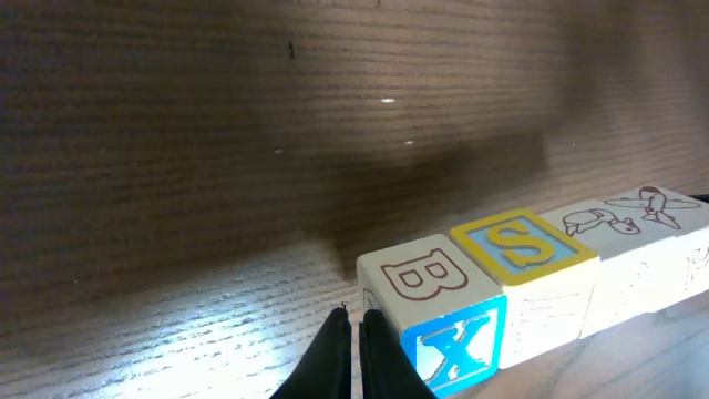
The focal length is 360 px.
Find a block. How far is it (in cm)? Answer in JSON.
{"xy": [441, 303], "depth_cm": 8.5}
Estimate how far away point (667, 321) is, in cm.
27.2
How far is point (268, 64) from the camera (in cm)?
10.9
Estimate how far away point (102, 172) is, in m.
0.092
